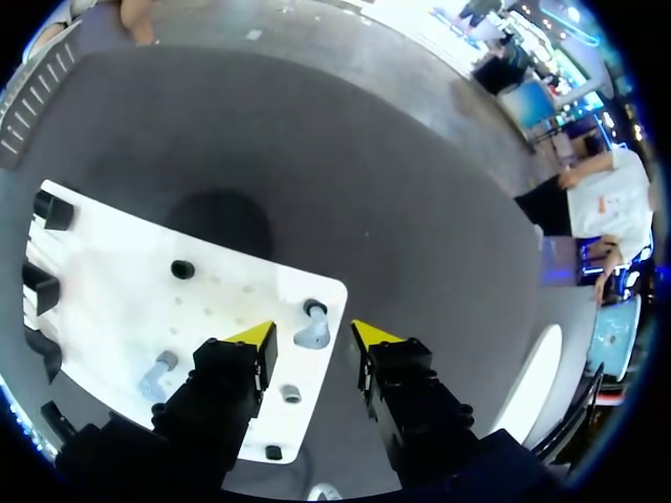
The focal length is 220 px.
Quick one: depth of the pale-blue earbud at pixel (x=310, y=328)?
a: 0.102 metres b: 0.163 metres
a
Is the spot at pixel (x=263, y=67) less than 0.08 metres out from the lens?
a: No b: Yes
a
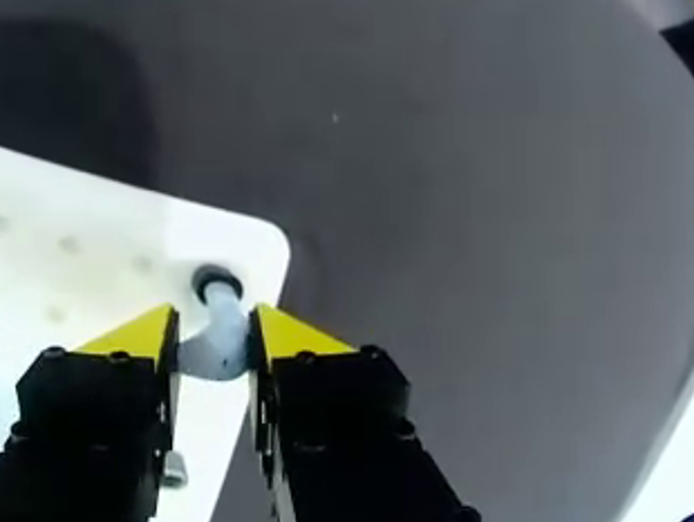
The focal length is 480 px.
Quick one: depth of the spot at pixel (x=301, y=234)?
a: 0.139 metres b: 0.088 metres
a
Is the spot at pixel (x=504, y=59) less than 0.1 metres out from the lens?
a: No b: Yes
a
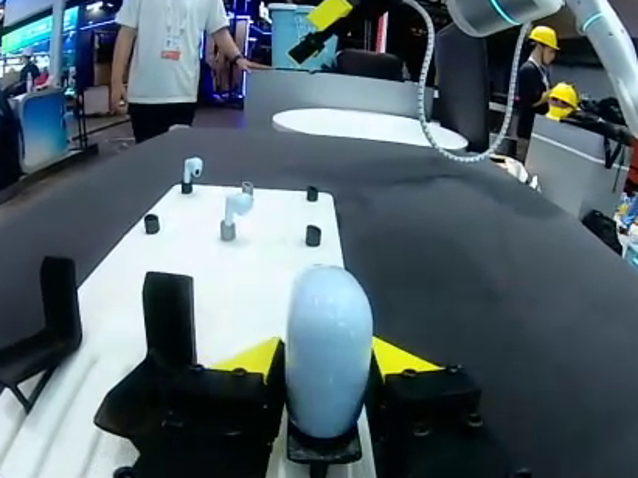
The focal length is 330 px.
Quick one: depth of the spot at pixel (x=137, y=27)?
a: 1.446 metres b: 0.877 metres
b
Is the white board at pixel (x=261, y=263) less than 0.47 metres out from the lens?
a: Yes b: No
a
